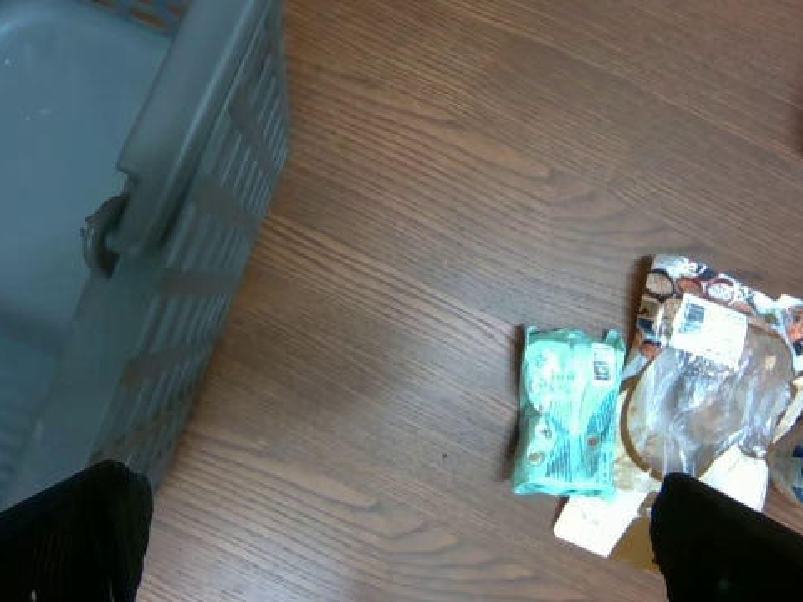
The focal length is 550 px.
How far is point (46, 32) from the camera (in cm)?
38.2
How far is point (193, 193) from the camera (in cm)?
19.3
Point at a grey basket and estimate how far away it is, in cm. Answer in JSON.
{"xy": [49, 106], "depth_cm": 38.1}
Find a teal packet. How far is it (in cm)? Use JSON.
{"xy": [569, 373], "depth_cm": 38.9}
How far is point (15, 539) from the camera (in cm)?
6.7
